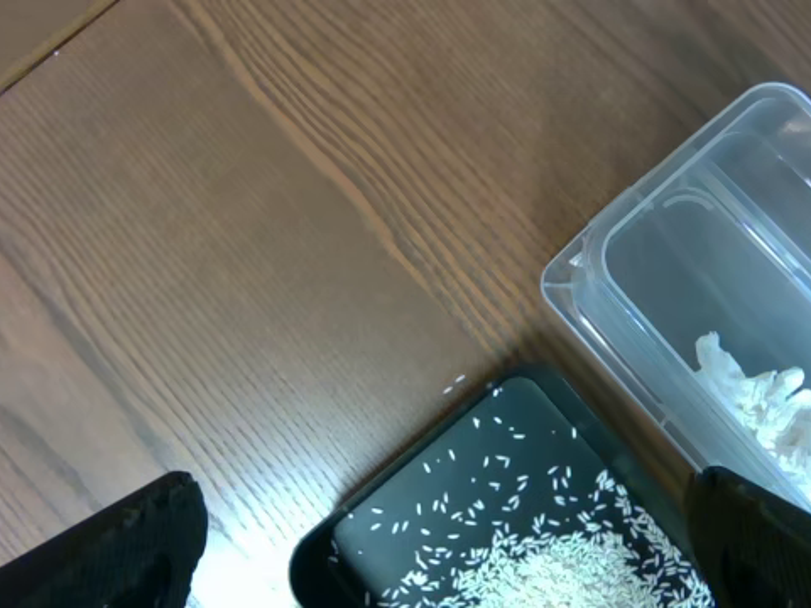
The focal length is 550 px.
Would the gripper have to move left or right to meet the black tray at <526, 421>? right
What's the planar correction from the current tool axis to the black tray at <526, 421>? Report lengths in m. 0.053 right, 0.140 down
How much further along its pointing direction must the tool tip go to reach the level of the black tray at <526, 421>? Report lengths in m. 0.199
